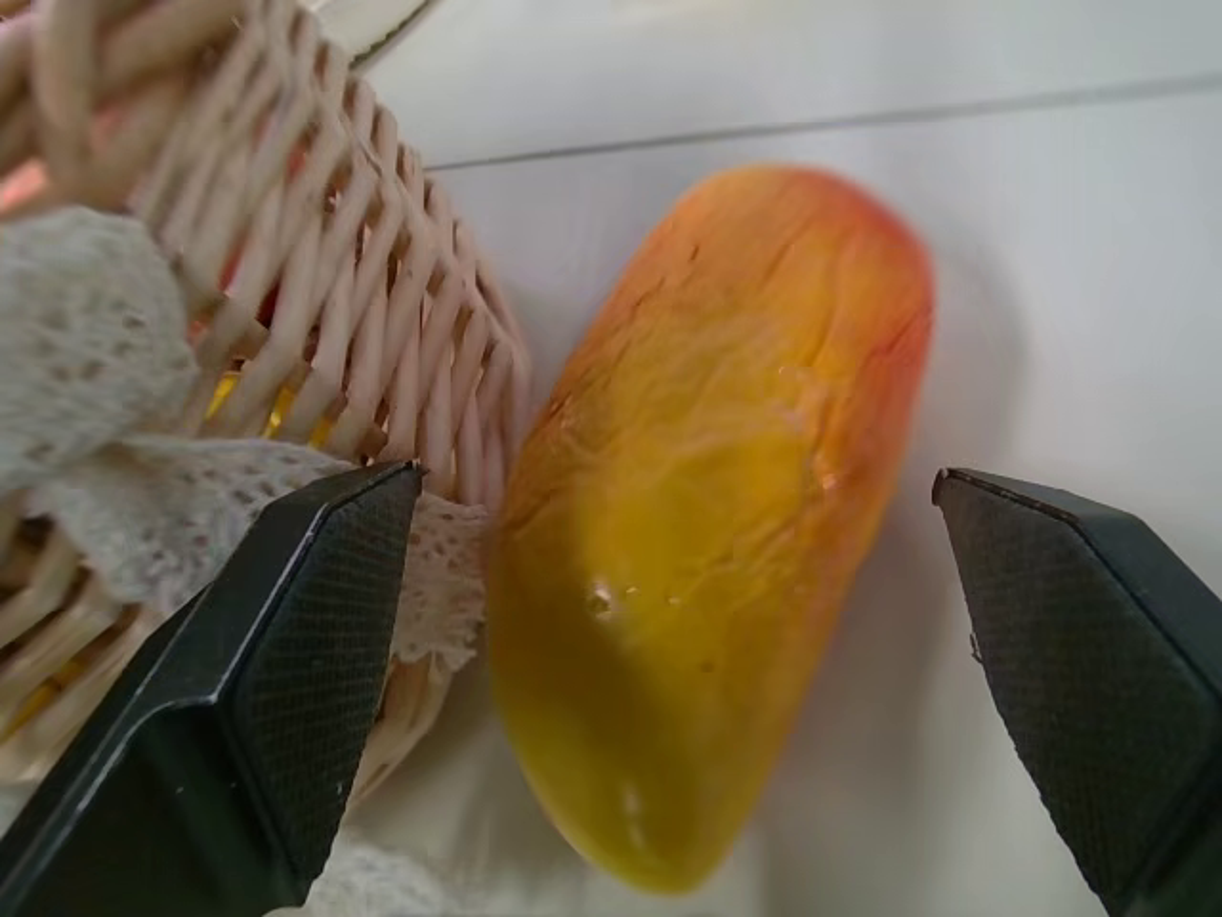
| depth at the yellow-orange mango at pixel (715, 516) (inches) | 3.6 |
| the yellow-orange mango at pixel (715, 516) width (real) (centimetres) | 4.7 |
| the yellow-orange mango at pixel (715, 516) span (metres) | 0.102 |
